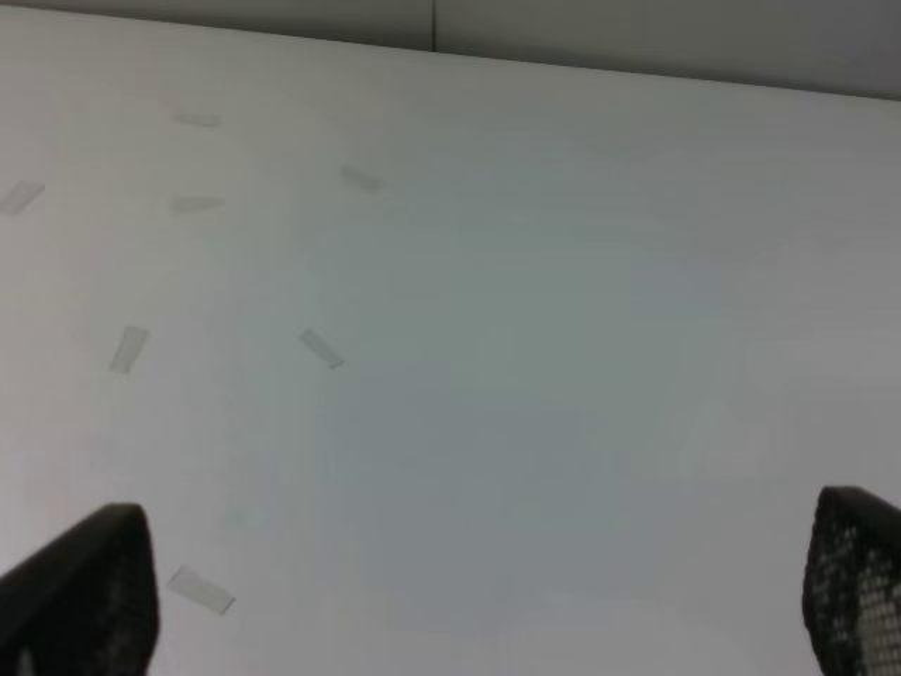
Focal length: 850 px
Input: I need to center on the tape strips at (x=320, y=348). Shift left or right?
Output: left
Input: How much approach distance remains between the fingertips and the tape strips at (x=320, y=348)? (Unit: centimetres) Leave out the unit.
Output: 32.4
